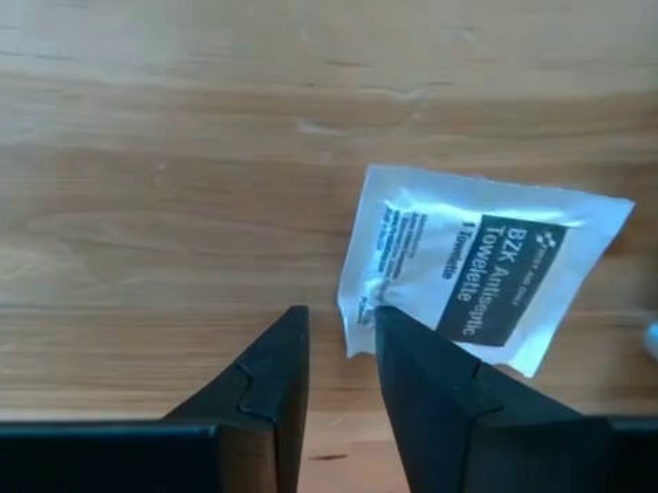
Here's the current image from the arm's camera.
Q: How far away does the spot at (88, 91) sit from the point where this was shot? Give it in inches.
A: 3.2 in
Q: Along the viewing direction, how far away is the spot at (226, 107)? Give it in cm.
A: 8.4 cm
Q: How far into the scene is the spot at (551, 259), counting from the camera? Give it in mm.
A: 102 mm
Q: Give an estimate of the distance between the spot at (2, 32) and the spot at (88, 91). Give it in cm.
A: 1.6 cm
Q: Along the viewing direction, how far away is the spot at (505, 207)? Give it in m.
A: 0.096 m
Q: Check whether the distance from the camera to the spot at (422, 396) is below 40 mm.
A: no
